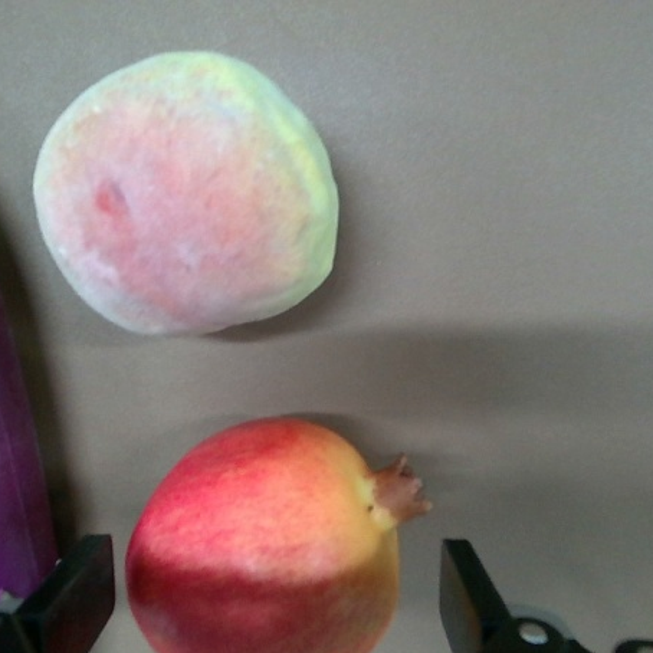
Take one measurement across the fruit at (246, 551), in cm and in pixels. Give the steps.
Real span ≈ 7.3 cm
Edges: (142, 516), (396, 603)
Span in pixels = √((396 − 142)² + (603 − 516)²) = 268 px
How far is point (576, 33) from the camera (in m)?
0.174
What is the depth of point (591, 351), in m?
0.190
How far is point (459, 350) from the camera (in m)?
0.193
